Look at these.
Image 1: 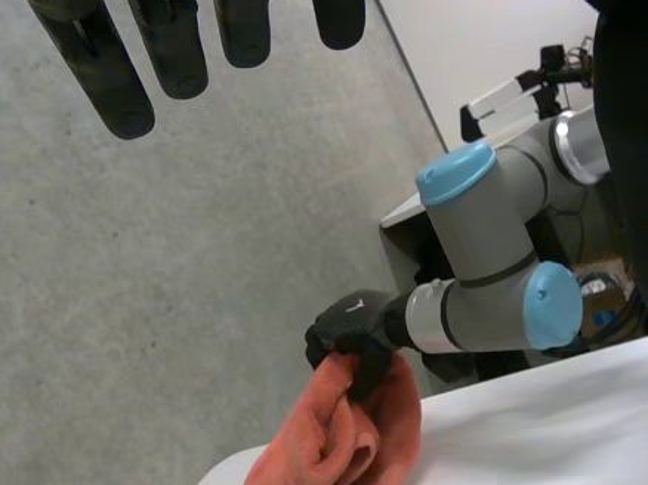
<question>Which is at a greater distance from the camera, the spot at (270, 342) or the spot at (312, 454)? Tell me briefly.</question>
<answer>The spot at (270, 342), I'd say.</answer>
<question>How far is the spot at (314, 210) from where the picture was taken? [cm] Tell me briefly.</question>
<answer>Somewhere near 146.4 centimeters.</answer>
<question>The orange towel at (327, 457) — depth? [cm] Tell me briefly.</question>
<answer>55.1 centimeters.</answer>
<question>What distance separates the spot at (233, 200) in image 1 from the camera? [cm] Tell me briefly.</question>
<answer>Close to 119.5 centimeters.</answer>
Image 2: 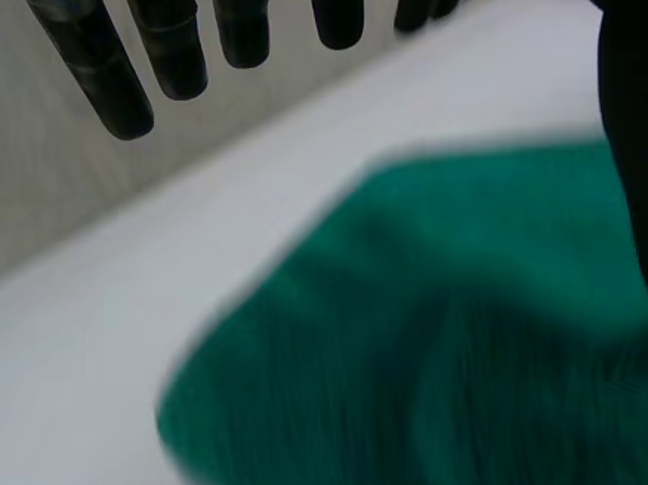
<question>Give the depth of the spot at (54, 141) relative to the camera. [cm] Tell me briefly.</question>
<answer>Depth: 60.0 centimeters.</answer>
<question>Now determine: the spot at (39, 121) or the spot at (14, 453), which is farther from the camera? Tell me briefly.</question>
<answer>The spot at (39, 121).</answer>
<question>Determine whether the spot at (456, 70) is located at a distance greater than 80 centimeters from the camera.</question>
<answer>no</answer>
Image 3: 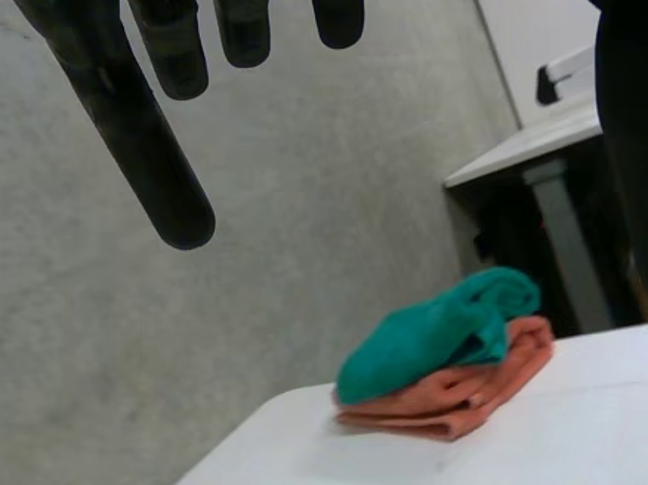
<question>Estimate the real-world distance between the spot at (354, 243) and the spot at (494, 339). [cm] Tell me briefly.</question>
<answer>Estimated: 70.4 centimeters.</answer>
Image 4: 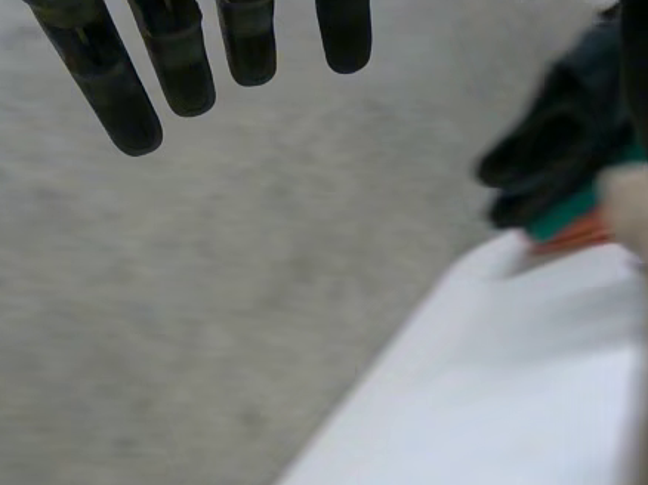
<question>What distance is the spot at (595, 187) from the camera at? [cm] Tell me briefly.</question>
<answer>53.5 centimeters.</answer>
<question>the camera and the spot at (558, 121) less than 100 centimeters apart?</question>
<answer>yes</answer>
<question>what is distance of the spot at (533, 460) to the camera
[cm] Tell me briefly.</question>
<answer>Around 35.5 centimeters.</answer>
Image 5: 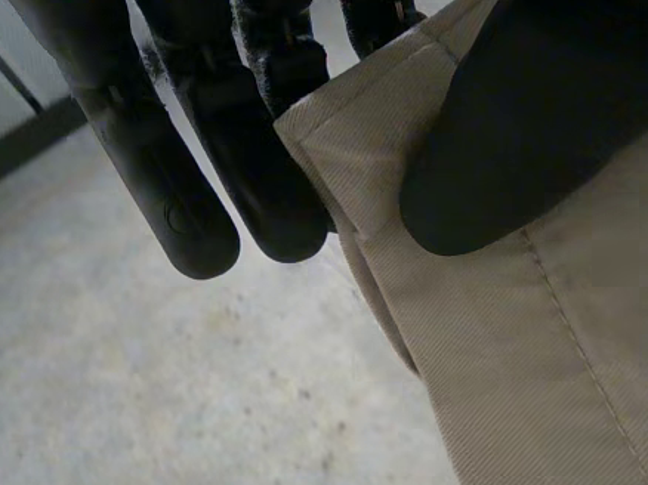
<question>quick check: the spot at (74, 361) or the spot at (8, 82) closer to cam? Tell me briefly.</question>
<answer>It's the spot at (74, 361).</answer>
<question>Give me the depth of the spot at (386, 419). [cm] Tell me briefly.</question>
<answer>Maybe 59.6 centimeters.</answer>
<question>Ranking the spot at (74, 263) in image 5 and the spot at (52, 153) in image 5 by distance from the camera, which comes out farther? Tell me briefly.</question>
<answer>The spot at (52, 153) in image 5 is further.</answer>
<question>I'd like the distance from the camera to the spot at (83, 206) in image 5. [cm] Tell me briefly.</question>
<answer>About 109.3 centimeters from the camera.</answer>
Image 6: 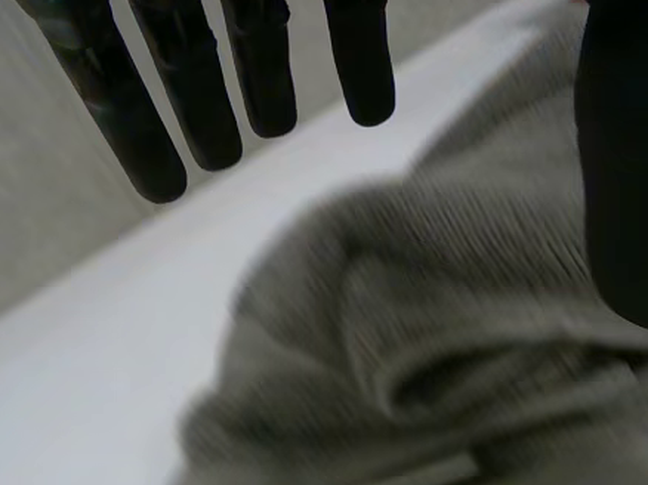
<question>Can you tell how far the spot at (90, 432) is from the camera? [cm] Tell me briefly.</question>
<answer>32.6 centimeters or so.</answer>
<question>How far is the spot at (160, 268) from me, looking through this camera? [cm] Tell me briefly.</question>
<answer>Estimated at 51.4 centimeters.</answer>
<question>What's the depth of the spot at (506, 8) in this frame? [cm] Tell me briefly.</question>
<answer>The camera is 84.8 centimeters from the spot at (506, 8).</answer>
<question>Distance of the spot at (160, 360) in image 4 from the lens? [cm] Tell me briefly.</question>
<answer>Roughly 62.6 centimeters from the viewpoint.</answer>
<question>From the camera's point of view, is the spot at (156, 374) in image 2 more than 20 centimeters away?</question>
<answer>yes</answer>
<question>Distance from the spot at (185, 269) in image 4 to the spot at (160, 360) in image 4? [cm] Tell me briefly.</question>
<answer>About 10.8 centimeters apart.</answer>
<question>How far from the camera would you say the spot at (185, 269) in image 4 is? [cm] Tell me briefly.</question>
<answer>Approximately 67.6 centimeters.</answer>
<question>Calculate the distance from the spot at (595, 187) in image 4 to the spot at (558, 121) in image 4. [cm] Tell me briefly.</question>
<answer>Roughly 7.6 centimeters in a straight line.</answer>
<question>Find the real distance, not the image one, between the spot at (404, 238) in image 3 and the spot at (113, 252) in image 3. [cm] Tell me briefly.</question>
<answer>~81.6 centimeters</answer>
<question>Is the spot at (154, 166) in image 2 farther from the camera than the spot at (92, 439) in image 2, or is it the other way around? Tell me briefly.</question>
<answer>The spot at (154, 166) in image 2 sits farther back.</answer>
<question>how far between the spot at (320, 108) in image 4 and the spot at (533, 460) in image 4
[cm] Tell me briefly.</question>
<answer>Somewhere around 63.1 centimeters.</answer>
